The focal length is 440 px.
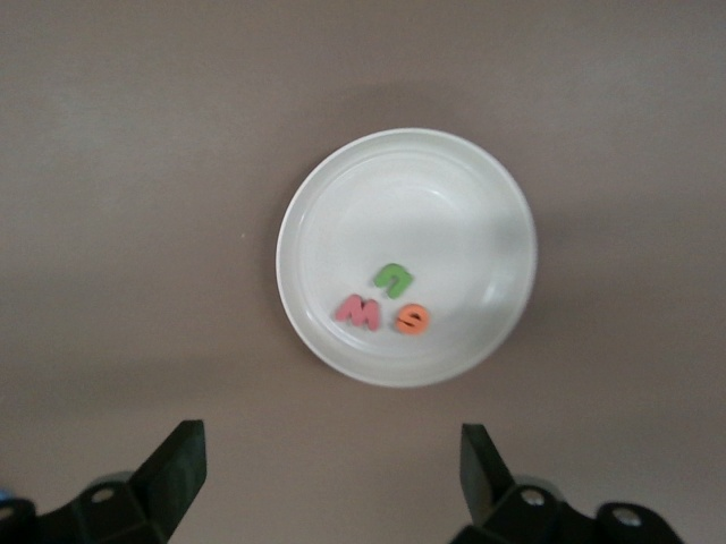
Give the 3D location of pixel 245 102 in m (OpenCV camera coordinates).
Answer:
(-0.088, -0.125, 0.320)

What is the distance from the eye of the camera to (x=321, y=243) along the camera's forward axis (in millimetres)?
341

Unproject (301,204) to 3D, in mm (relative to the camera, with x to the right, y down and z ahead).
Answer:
(-47, -50, 317)

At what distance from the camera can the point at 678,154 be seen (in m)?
0.354

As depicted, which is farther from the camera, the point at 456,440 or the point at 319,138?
the point at 456,440

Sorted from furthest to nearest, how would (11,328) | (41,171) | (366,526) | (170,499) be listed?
(366,526) > (11,328) > (41,171) > (170,499)

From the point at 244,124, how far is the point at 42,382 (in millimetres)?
265

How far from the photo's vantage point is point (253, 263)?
34.6 cm

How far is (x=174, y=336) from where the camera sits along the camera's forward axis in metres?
0.353

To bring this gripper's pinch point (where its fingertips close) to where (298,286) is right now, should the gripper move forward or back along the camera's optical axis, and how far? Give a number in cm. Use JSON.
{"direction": "forward", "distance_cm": 17.6}

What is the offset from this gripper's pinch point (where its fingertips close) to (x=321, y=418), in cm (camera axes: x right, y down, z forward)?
(-2.8, 6.6, 21.7)

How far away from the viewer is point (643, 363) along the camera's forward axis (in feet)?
1.287

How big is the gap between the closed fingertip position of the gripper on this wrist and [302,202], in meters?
0.192

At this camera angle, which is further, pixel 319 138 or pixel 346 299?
pixel 346 299

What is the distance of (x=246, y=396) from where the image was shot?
37.0 centimetres

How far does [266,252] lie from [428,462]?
0.238 meters

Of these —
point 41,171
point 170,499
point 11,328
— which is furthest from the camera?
point 11,328

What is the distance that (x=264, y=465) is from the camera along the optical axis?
385 mm

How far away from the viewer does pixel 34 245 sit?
1.081 feet

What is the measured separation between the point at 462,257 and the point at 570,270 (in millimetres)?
96

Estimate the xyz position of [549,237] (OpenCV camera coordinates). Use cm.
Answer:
(15.1, -3.0, 36.1)

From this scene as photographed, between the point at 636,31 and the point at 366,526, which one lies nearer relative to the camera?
the point at 636,31

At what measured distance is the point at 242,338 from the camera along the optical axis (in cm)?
35.9

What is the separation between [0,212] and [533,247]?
0.401 meters

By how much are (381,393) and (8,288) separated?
0.307 meters

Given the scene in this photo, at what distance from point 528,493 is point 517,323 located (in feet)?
0.937

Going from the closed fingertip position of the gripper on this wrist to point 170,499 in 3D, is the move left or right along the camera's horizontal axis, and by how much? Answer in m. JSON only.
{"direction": "left", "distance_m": 0.043}
